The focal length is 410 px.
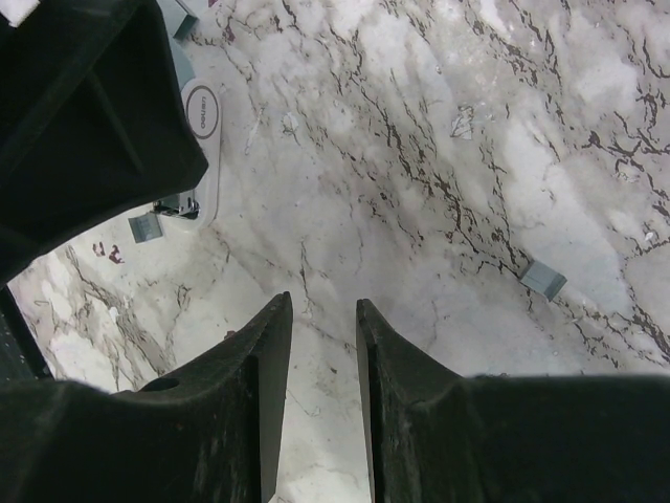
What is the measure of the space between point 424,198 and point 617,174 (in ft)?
0.211

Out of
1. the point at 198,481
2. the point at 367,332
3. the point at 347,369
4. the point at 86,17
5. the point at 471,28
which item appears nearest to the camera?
the point at 198,481

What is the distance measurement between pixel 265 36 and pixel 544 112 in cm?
11.1

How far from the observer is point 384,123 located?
0.516 ft

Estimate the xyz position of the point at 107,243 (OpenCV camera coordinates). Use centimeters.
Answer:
(-12.3, -0.6, 21.7)

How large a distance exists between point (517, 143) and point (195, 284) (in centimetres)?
15.6

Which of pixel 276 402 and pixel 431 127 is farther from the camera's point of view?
pixel 431 127

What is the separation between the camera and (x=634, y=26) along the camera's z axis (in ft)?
0.414

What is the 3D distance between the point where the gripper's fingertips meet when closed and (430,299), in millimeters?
46

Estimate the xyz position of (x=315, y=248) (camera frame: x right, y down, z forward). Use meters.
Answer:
(-0.010, -0.002, 0.177)

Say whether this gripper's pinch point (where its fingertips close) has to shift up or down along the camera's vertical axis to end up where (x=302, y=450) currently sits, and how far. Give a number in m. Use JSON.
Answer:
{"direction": "down", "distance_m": 0.077}

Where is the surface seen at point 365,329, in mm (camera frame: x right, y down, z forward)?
(8, 20, 112)

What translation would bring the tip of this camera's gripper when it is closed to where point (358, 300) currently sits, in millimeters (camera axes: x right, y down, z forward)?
(14, -2, 12)

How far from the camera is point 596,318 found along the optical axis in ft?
0.481

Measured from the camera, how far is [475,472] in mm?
34

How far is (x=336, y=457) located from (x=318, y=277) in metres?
0.089

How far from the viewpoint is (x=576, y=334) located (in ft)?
0.491

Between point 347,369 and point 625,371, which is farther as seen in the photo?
point 347,369

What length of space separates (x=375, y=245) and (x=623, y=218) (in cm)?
8.8

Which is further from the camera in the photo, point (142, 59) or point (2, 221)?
point (142, 59)

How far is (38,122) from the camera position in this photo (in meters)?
0.077

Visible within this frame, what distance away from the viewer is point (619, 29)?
12.8 centimetres

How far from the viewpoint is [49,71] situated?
79 millimetres

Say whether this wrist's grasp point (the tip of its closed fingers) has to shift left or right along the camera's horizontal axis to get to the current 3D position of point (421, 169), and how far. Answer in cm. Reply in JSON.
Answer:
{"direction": "right", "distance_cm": 3.7}

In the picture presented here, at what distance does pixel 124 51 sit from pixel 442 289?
131mm

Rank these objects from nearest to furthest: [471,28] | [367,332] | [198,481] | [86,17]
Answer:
[198,481], [86,17], [367,332], [471,28]

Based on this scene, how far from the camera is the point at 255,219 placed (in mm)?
184
